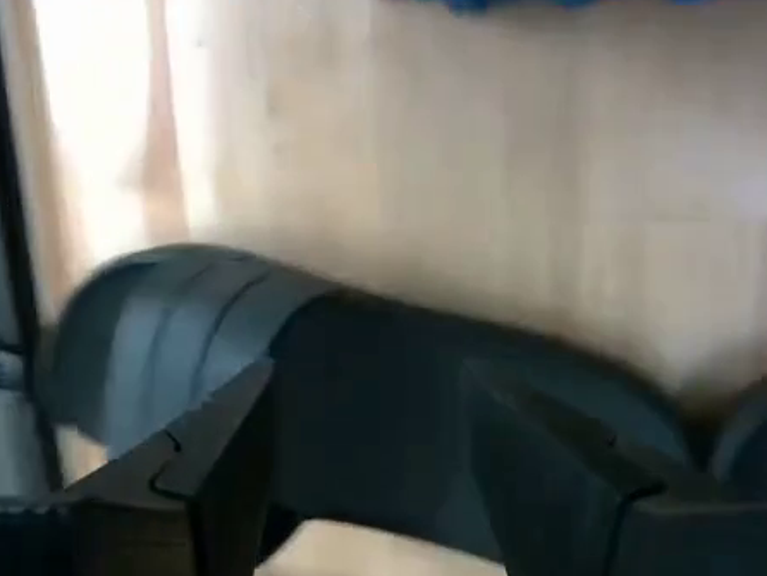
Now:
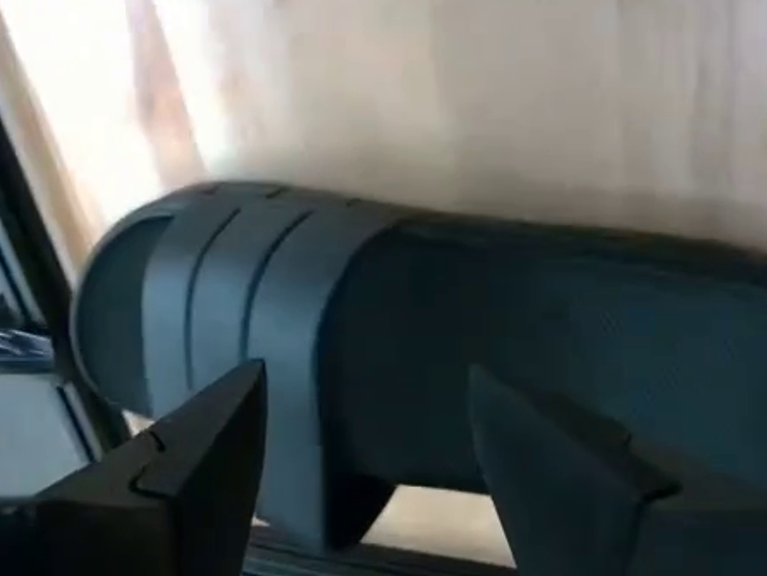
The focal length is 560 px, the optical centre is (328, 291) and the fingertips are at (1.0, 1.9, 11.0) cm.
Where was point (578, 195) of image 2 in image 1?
[467, 291]
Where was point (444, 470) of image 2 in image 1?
[358, 507]
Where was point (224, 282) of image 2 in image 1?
[192, 318]
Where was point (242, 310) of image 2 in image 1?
[202, 342]
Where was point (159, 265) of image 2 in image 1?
[139, 301]
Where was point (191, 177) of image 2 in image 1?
[176, 238]
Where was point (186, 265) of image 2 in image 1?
[163, 301]
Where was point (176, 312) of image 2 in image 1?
[145, 342]
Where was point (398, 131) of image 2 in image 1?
[344, 226]
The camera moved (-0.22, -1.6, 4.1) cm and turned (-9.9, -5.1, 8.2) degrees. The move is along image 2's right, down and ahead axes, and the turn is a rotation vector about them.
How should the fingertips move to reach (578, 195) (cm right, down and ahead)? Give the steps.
Same point in image 1: (467, 291)
Lens distortion: small
With the camera's turn undone = (467, 291) rotated by (9.9, 5.1, -8.2) degrees = (516, 168)
Shift in x = 516 - 578 = -62 px
Pixels from centre = 516 - 328 = 188 px
Depth = (focal length * move right - pixels from centre * move ahead) / shift = (560 * (-0.22) - 188 * 4.1) / (-62) = (-123.2 - 770.8) / (-62) = -894 / (-62) = 14.4 cm
Right of the camera = (x - centre x) * depth / focal length = (578 - 328) * 14.4 / 560 = 6.4 cm
Down from the camera = (y - centre y) * depth / focal length = (195 - 291) * 14.4 / 560 = -2.5 cm
From the fingertips = (right, down, depth) - fingertips = (6.4, -2.5, 14.4) - (1.0, 1.9, 11.0) = (5.4, -4.4, 3.4) cm
Between the fingers? no
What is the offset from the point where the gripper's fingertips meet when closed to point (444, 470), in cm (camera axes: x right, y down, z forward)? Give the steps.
Same point in image 1: (358, 507)
Lens distortion: small
With the camera's turn undone = (358, 507) rotated by (9.9, 5.1, -8.2) degrees = (428, 394)
Shift in y = 394 - 470 = -76 px
Pixels from centre = 394 - 291 = 103 px
Depth = (focal length * move down - pixels from centre * move ahead) / shift = (560 * (-1.6) - 103 * 4.1) / (-76) = (-896 - 422.3) / (-76) = -1318.3 / (-76) = 17.3 cm
Right of the camera = (x - centre x) * depth / focal length = (444 - 328) * 17.3 / 560 = 3.6 cm
Down from the camera = (y - centre y) * depth / focal length = (470 - 291) * 17.3 / 560 = 5.5 cm
From the fingertips = (right, down, depth) - fingertips = (3.6, 5.5, 17.3) - (1.0, 1.9, 11.0) = (2.6, 3.6, 6.3) cm
Between the fingers? no
